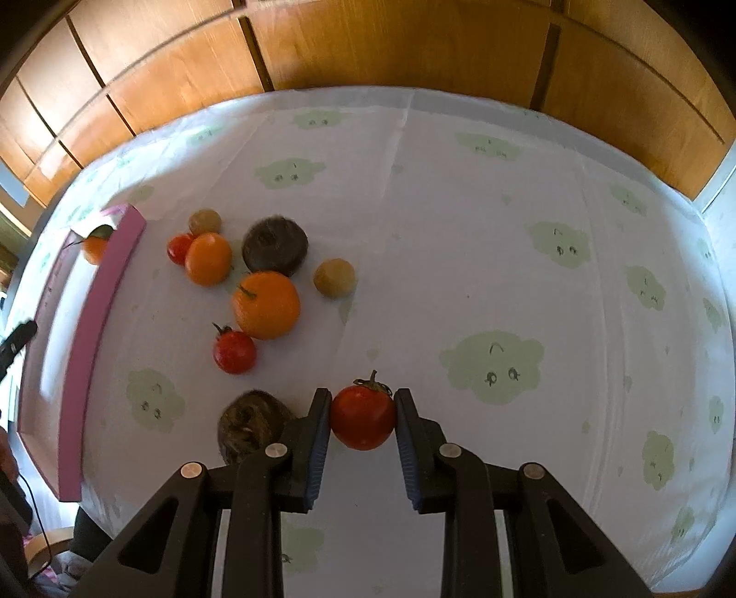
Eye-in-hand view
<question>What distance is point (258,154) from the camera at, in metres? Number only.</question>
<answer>0.238</answer>
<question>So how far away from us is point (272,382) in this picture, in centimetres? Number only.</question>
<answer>15.9</answer>
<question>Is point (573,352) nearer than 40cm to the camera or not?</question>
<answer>yes</answer>
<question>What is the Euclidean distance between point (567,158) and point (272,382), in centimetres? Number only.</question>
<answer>35.8</answer>
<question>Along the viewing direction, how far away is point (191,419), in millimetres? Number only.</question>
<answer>153</answer>
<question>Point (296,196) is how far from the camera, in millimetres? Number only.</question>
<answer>210</answer>
